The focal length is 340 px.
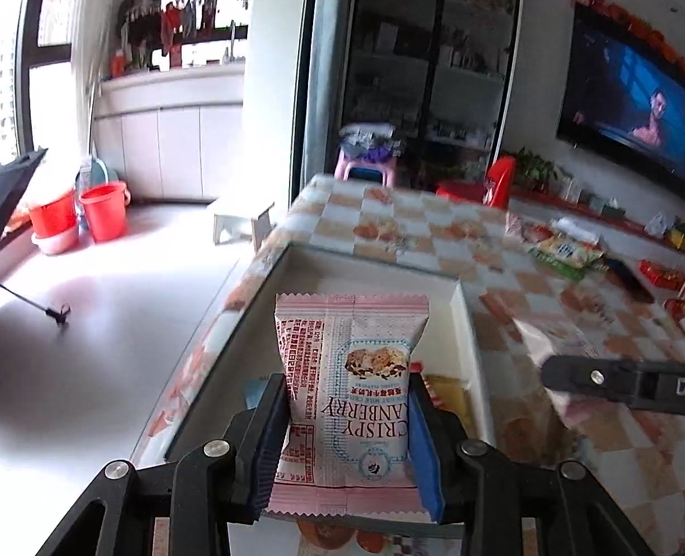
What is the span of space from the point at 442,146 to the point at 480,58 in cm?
58.7

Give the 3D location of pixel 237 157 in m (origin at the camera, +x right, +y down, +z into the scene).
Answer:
(-0.549, -0.634, 1.670)

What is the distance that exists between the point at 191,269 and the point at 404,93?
1.436 meters

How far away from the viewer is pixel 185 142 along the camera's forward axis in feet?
5.370

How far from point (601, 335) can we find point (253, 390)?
42.9 cm

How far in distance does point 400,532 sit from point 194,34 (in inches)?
98.37

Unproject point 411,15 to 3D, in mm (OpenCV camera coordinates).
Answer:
(366, -1427, 1437)

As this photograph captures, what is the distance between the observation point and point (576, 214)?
5.978ft

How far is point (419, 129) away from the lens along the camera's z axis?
177.1 cm

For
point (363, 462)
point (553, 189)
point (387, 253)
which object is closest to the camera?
point (363, 462)

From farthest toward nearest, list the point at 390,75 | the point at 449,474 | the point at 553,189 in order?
the point at 553,189, the point at 390,75, the point at 449,474

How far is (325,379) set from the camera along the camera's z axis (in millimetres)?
89

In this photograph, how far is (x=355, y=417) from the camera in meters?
0.086

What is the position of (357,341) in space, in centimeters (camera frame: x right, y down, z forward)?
(0.4, 1.8, 9.5)

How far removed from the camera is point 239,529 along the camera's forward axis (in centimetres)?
15.7

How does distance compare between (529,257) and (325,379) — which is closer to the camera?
(325,379)

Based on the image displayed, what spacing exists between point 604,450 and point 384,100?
1914mm

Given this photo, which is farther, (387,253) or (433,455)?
(387,253)

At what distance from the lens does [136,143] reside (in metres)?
1.636

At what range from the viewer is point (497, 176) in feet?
5.027

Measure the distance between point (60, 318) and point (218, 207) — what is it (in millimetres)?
861

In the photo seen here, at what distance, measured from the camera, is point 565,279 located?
0.476m
